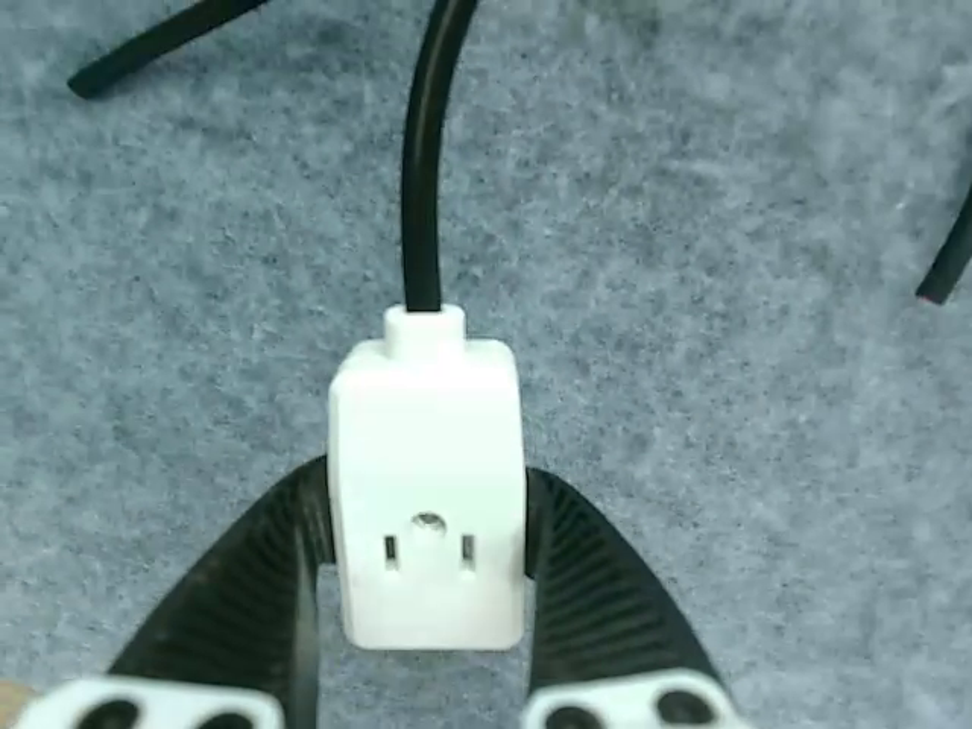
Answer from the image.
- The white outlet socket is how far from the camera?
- 11.1 cm
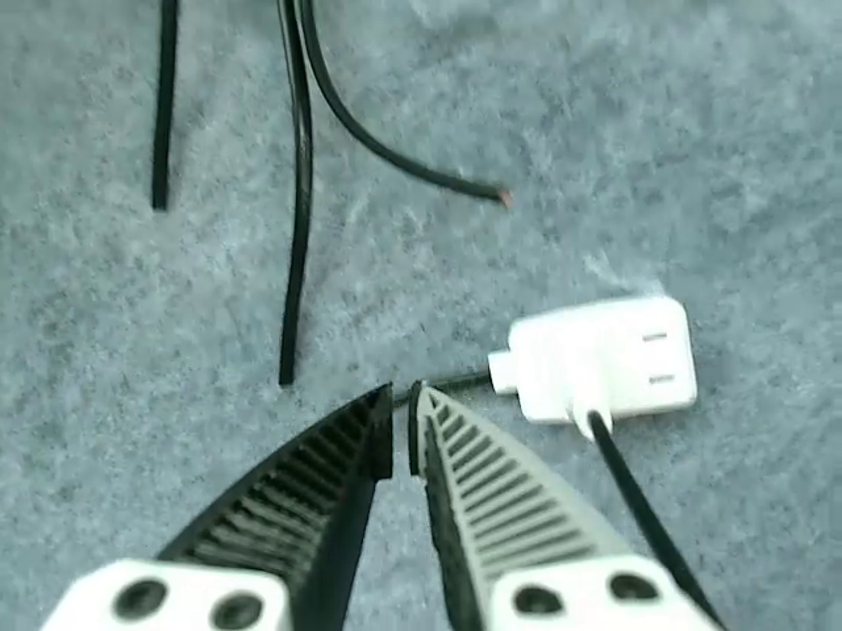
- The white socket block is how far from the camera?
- 16.3 cm
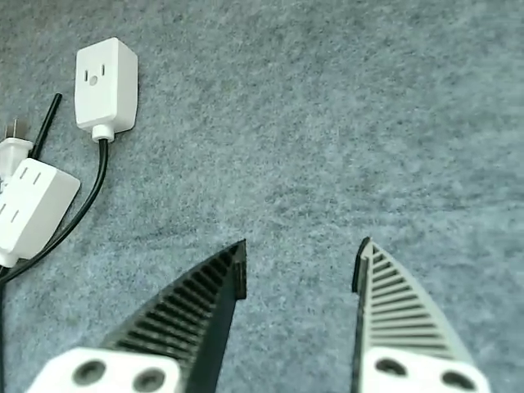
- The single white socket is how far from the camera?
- 19.8 cm
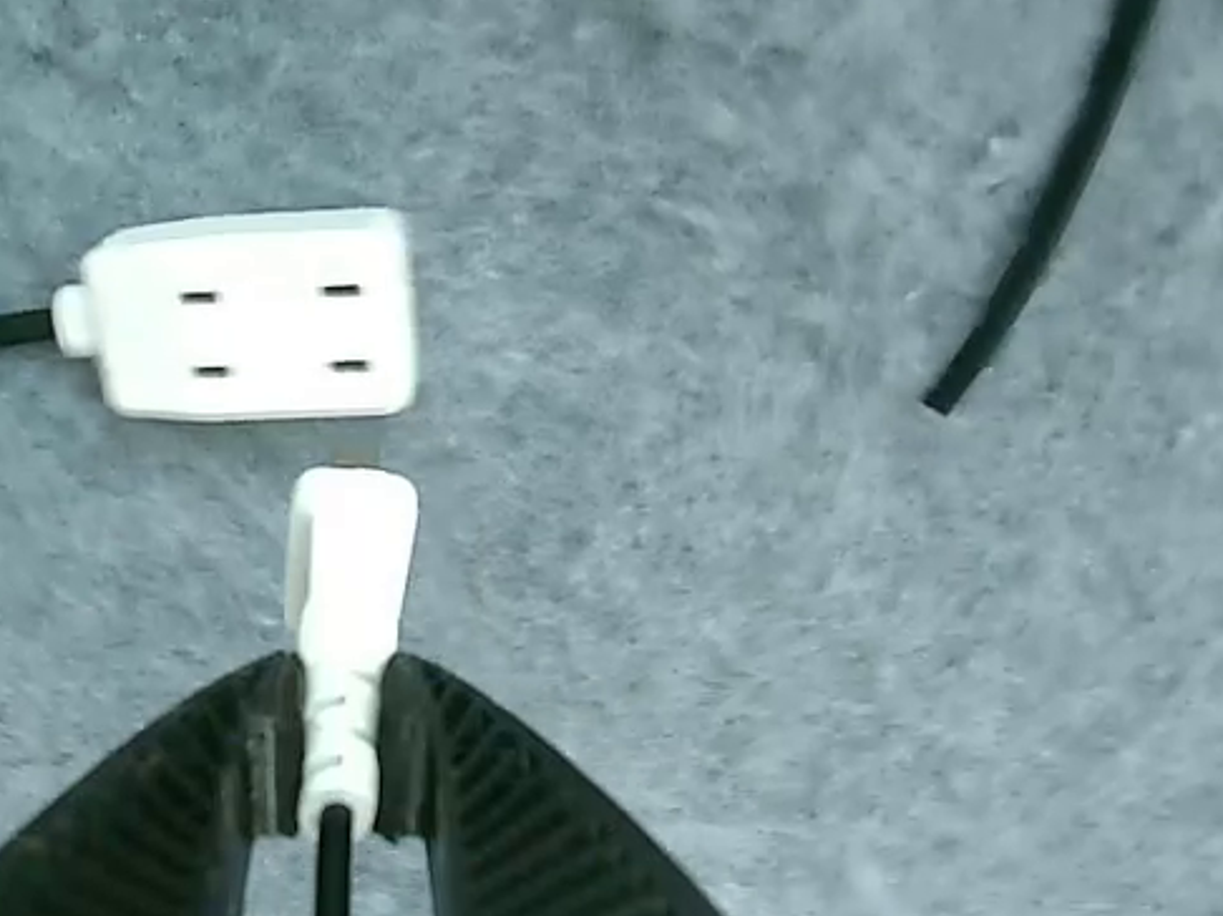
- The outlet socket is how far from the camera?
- 19.1 cm
